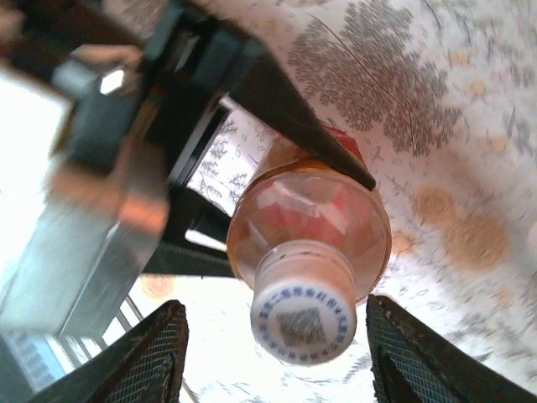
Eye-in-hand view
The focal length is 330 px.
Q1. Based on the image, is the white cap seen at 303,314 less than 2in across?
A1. Yes.

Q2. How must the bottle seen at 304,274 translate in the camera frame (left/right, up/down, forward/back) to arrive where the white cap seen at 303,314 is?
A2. Left 0.0in, down 0.4in and forward 0.0in.

